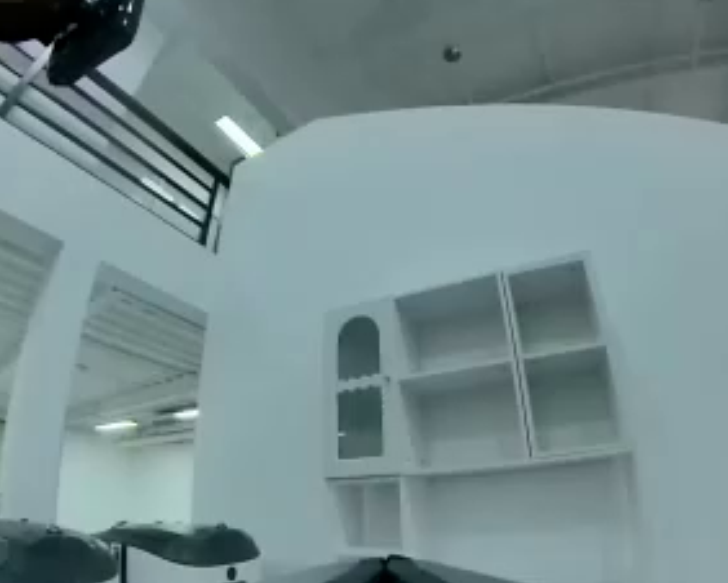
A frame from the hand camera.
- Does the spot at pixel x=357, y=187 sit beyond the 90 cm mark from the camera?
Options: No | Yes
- Yes
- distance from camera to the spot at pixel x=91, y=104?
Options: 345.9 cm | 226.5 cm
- 226.5 cm
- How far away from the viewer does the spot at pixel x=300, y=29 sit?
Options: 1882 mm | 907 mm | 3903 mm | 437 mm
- 3903 mm
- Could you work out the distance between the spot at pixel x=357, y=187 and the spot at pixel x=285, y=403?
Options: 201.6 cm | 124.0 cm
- 124.0 cm
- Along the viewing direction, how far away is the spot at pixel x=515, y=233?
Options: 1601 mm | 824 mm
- 1601 mm
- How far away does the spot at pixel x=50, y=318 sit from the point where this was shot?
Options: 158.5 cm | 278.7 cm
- 158.5 cm
